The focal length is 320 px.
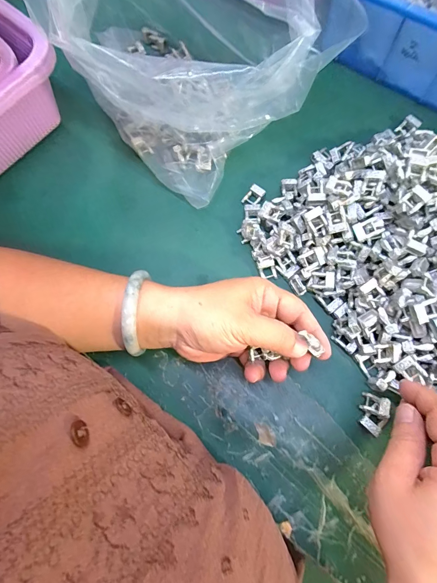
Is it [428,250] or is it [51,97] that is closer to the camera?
[428,250]

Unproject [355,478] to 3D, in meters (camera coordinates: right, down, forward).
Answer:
(0.111, 0.150, 0.265)

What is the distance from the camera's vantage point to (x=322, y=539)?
25.5 centimetres

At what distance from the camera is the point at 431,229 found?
263 mm

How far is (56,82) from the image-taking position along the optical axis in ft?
1.22

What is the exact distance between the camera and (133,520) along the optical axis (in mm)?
152

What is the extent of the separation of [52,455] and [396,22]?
45.8 centimetres

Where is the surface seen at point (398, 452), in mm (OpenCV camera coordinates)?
(113, 101, 206)

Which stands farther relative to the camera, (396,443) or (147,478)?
(396,443)

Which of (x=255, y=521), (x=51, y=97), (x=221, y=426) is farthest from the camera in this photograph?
(x=51, y=97)

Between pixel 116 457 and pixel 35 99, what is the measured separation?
32.8cm

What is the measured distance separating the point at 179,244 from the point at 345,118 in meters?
0.24

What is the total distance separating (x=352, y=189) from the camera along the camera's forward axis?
288 millimetres

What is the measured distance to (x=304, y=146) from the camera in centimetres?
34.9

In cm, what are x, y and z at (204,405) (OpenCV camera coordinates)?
(-1.2, 9.9, 28.7)

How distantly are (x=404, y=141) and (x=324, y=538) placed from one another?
365 mm

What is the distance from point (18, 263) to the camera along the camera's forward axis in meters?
0.26

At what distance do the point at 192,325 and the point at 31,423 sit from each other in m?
0.11

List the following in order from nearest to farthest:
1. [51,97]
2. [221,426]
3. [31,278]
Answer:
[31,278] → [221,426] → [51,97]

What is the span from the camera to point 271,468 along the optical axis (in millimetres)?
270

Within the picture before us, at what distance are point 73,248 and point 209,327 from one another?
190 millimetres

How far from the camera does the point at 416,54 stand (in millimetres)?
330

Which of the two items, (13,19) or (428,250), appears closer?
(428,250)
